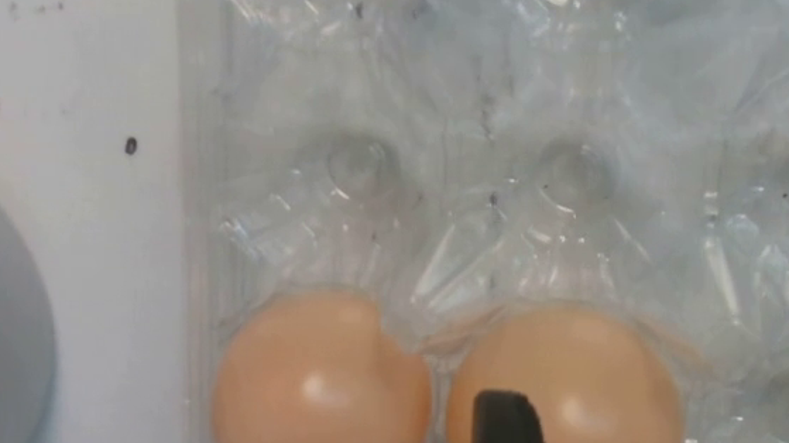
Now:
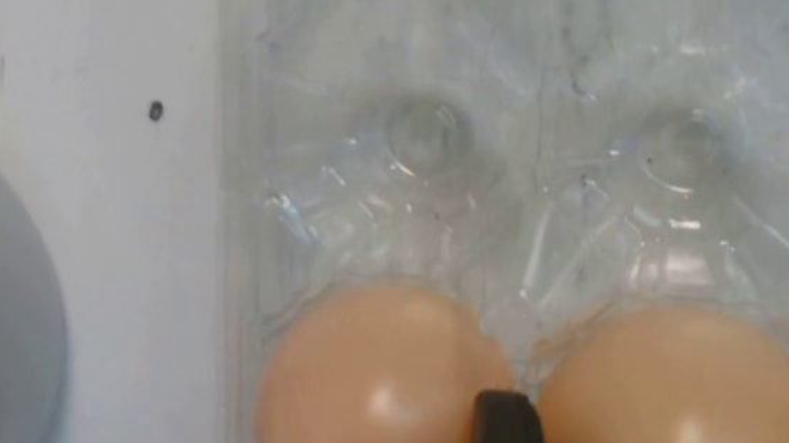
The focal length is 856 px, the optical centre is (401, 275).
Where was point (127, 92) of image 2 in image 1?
[106, 130]
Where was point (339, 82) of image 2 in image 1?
[285, 124]
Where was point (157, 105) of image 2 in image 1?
[132, 140]
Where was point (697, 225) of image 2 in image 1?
[581, 240]
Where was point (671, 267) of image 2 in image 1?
[557, 275]
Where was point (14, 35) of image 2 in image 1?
[8, 81]
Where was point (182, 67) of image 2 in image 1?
[153, 109]
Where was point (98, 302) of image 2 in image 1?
[81, 311]
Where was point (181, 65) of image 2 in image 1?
[152, 108]
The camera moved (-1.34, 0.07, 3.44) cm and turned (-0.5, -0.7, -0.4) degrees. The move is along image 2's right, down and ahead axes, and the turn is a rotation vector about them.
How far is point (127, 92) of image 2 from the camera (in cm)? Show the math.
Same point in image 1: (106, 130)
Lens distortion: small
Corrected for the turn = (106, 130) rotated by (0.5, 0.7, 0.4) degrees = (118, 121)
Shift in y = 121 − 92 = 29 px
Pixels from centre = 121 − 275 = -154 px
Depth = (focal length × move down − pixels from centre × move ahead) / shift = (856 × 0.07 − (-154) × 3.44) / 29 = (59.92 − (-529.76)) / 29 = 589.68 / 29 = 20.3 cm
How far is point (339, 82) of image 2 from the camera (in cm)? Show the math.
Same point in image 1: (285, 124)
Lens distortion: small
Corrected for the turn = (285, 124) rotated by (0.5, 0.7, 0.4) degrees = (297, 116)
Shift in x = 297 − 339 = -42 px
Pixels from centre = 297 − 401 = -104 px
Depth = (focal length × move right − pixels from centre × move ahead) / shift = (856 × (-1.34) − (-104) × 3.44) / (-42) = (-1147.04 − (-357.76)) / (-42) = -789.28 / (-42) = 18.8 cm
